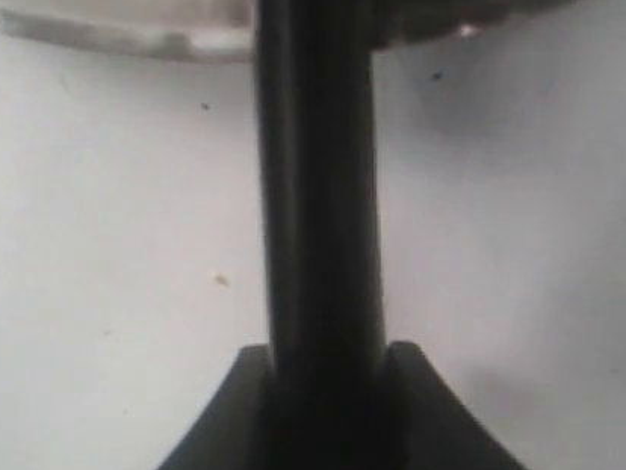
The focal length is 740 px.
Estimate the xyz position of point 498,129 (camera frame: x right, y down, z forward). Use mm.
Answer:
(27, -16, 110)

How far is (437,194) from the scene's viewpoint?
115mm

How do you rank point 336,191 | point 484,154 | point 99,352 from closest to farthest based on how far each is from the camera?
point 336,191, point 484,154, point 99,352

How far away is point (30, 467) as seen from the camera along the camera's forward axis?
0.15 meters

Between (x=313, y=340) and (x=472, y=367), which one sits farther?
(x=472, y=367)

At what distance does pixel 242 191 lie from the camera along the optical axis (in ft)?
0.40

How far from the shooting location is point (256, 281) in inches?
5.00

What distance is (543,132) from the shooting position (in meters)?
0.11

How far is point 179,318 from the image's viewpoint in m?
0.13

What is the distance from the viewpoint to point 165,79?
0.381ft

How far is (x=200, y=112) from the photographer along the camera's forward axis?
117mm

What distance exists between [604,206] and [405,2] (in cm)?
4.2

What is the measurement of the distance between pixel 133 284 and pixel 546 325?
0.07 meters

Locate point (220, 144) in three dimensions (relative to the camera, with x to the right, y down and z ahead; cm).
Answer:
(-1.5, -1.4, 11.9)

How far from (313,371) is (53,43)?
0.07 m

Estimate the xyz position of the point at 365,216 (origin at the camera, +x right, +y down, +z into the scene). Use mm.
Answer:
(7, -2, 93)

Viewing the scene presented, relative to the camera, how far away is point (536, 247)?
0.12m

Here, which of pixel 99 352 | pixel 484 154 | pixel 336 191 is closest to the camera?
pixel 336 191

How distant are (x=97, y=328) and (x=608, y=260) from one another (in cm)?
8.9

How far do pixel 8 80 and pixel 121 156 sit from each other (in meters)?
0.02

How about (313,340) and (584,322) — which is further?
(584,322)
